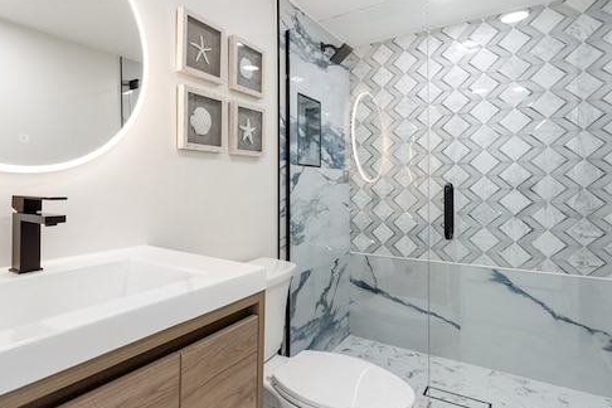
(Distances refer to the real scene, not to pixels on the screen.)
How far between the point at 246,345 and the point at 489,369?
77.2 inches

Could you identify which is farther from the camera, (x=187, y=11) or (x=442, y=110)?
(x=442, y=110)

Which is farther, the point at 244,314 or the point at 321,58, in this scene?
the point at 321,58

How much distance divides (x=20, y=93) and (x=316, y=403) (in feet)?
4.36

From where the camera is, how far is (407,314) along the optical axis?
248cm

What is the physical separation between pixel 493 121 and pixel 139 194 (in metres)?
2.04

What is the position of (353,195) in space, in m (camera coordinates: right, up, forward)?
(0.30, 0.06, 2.52)

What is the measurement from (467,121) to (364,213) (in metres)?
0.83

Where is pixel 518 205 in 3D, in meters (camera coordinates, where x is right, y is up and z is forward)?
(1.21, -0.01, 2.31)

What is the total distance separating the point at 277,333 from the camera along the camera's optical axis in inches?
63.5

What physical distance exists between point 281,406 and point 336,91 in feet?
5.98

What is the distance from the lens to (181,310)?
759 millimetres

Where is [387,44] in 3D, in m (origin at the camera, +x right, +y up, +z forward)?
(0.50, 1.01, 2.40)

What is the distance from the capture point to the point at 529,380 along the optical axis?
7.55 feet

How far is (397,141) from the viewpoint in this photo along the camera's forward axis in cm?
238

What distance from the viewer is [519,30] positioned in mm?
2249

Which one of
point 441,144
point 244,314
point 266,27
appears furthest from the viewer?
point 441,144

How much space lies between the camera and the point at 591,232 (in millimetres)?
2182

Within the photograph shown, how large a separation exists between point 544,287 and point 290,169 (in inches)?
62.6

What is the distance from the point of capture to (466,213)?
93.4 inches

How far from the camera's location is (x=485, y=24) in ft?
7.54

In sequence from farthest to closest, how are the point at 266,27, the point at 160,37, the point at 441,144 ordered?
the point at 441,144, the point at 266,27, the point at 160,37

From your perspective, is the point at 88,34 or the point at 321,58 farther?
the point at 321,58
